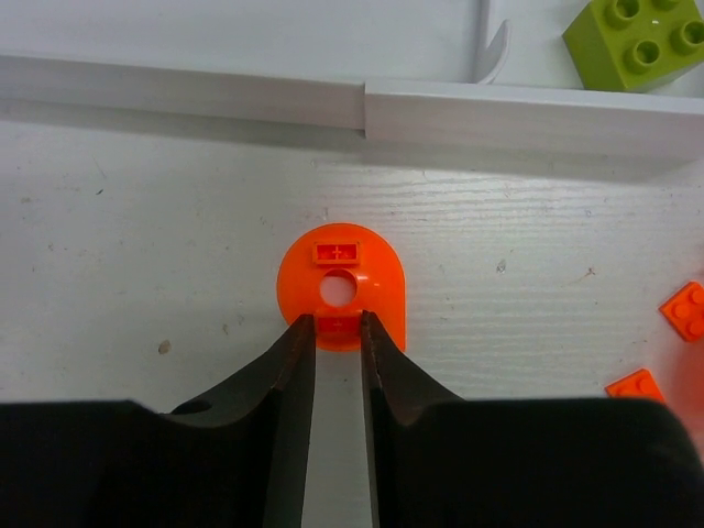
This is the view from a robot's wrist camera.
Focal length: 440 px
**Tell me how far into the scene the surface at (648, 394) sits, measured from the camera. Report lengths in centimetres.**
Around 15.6 cm.

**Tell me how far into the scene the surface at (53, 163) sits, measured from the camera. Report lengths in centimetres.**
Around 16.5 cm.

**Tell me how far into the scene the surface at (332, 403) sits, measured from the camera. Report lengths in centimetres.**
Around 16.1 cm.

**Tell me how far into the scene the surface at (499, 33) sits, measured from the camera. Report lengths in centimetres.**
Around 15.6 cm.

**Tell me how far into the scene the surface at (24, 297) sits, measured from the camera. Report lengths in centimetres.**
Around 16.4 cm.

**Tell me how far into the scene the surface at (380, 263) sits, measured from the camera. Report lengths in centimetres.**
Around 15.3 cm.

